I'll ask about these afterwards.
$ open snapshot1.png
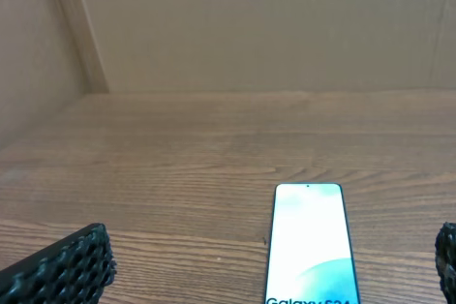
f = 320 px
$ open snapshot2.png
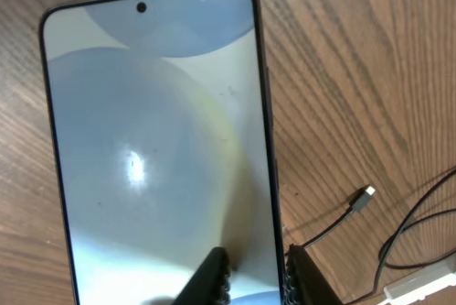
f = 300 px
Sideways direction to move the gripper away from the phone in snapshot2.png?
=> right
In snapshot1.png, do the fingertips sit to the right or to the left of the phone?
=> left
